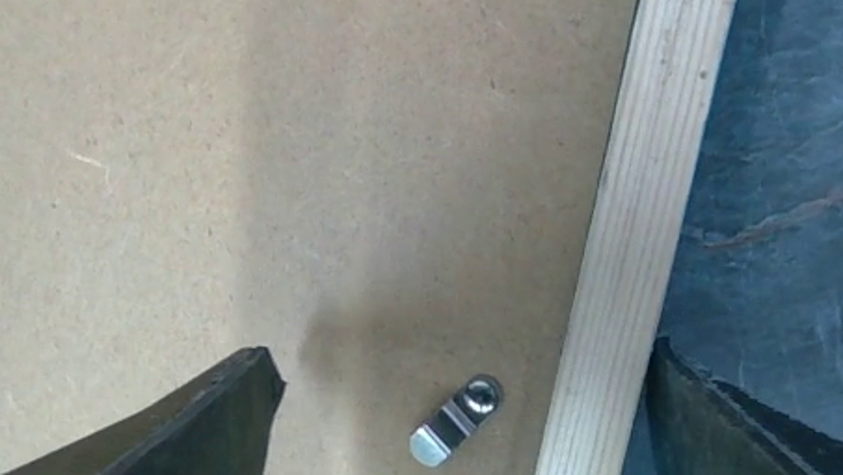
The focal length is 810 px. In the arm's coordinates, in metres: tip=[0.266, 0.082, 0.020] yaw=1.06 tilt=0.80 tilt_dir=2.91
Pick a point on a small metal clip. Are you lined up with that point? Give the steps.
Small metal clip: at (468, 408)
Spot straight below the gripper: (470, 353)
Offset right in the image: about 0.001 m
Offset up in the image: about -0.011 m
Image right, in the arm's axes = (cos(yaw), sin(yaw)) = (cos(1.06), sin(1.06)) = (0.489, 0.872)
Image up, in the arm's axes = (-sin(yaw), cos(yaw)) = (-0.872, 0.489)
Move = offset right * image right + offset up * image up = 0.001 * (0.489, 0.872) + (-0.011) * (-0.872, 0.489) = (0.010, -0.005) m
Target = tip + move = (0.266, 0.082) + (0.010, -0.005) = (0.276, 0.077) m
Distance to move = sqrt(0.010^2 + (-0.005)^2) = 0.011 m
Lined up (within 0.02 m)? 0.011 < 0.02, so yes
